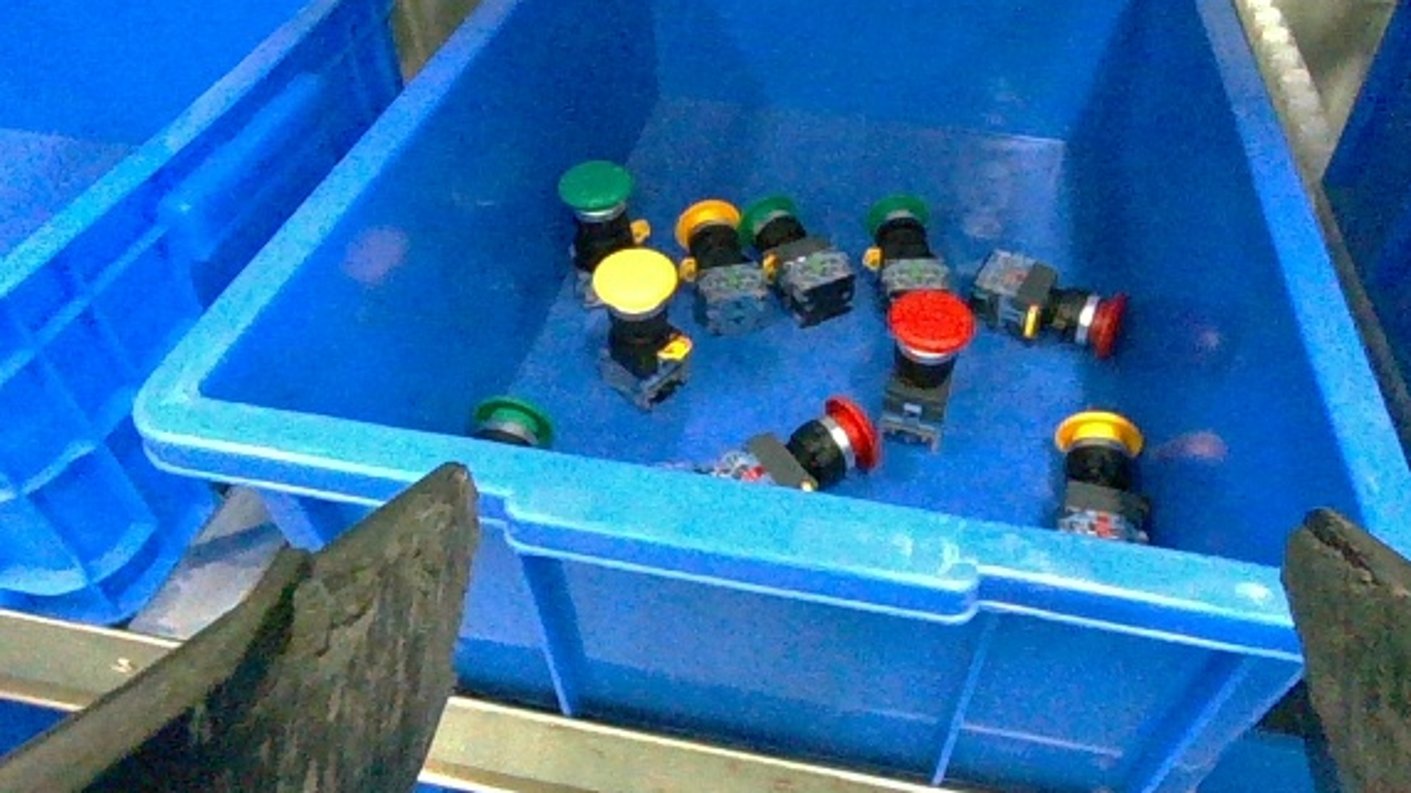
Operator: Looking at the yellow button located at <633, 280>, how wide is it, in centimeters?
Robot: 4.1 centimeters
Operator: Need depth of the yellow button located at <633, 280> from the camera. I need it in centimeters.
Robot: 46.3 centimeters
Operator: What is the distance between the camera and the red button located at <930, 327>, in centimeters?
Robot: 45.3 centimeters
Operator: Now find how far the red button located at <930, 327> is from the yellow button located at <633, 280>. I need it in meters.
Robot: 0.139 meters
